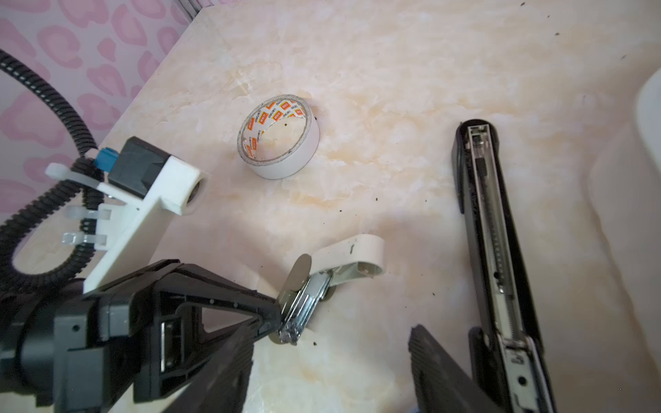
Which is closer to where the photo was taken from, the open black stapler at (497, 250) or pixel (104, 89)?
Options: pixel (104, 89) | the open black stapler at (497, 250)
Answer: the open black stapler at (497, 250)
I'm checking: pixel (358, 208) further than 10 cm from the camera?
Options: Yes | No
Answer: Yes
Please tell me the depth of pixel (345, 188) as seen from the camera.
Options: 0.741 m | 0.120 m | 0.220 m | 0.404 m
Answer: 0.220 m
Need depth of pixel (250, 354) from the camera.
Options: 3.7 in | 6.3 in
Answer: 3.7 in
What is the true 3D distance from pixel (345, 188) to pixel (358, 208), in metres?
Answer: 0.024 m
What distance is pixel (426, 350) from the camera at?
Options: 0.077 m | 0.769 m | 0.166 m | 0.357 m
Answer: 0.077 m
